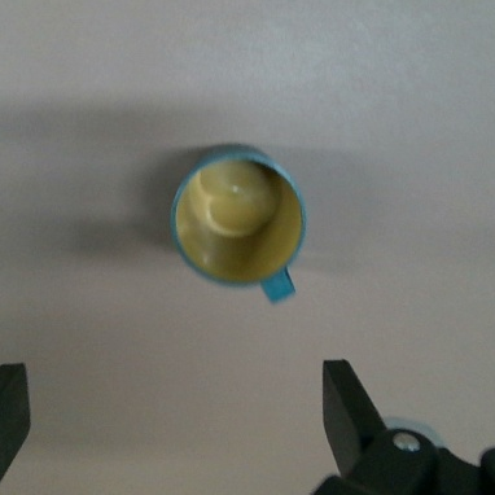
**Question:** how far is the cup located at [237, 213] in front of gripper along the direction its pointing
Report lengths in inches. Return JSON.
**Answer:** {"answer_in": 9.2}

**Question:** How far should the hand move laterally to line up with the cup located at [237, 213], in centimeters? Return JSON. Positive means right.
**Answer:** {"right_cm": 3.4}

